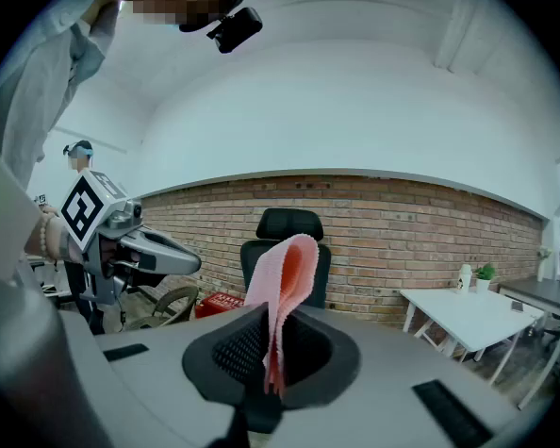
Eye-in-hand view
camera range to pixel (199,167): 103.9 cm
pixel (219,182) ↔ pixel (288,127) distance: 72.2 cm
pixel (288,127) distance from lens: 83.5 cm
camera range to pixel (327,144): 77.4 cm
